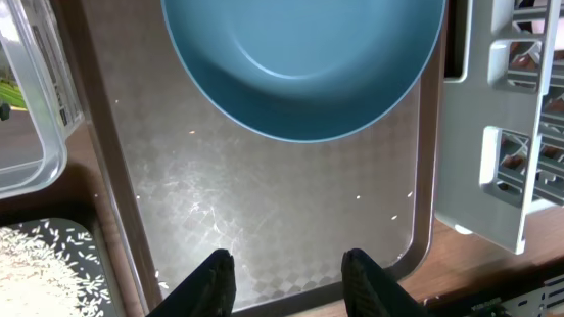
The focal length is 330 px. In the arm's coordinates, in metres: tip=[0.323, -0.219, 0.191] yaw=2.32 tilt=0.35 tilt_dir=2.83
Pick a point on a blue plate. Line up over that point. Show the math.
Blue plate: at (304, 39)
Going straight down, the gripper lands at: (213, 124)
Error right in the picture ≈ 0.077 m
Error up in the picture ≈ 0.069 m
Picture right, in the arm's axes = (cos(yaw), sin(yaw)) = (cos(2.32), sin(2.32)) = (-0.681, 0.732)
Picture up, in the arm's axes = (-sin(yaw), cos(yaw)) = (-0.732, -0.681)
Move = error right · picture right + error up · picture up = 0.077 · (-0.681, 0.732) + 0.069 · (-0.732, -0.681) = (-0.103, 0.009) m
Goal = tip + move = (0.323, -0.219) + (-0.103, 0.009) = (0.220, -0.210) m
Length of the move = √((-0.103)² + 0.009²) = 0.103 m
Lined up to begin with (within 0.02 m)? 0.103 ≥ 0.02, so no
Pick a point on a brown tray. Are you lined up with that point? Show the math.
Brown tray: at (218, 187)
Going straight down, the gripper lands at: (213, 124)
Error right in the picture ≈ 0.002 m
Error up in the picture ≈ -0.057 m
Picture right, in the arm's axes = (cos(yaw), sin(yaw)) = (cos(2.32), sin(2.32)) = (-0.681, 0.732)
Picture up, in the arm's axes = (-sin(yaw), cos(yaw)) = (-0.732, -0.681)
Move = error right · picture right + error up · picture up = 0.002 · (-0.681, 0.732) + (-0.057) · (-0.732, -0.681) = (0.040, 0.040) m
Goal = tip + move = (0.323, -0.219) + (0.040, 0.040) = (0.363, -0.179) m
Length of the move = √(0.040² + 0.040²) = 0.057 m
Lined up (within 0.02 m)? 0.057 ≥ 0.02, so no
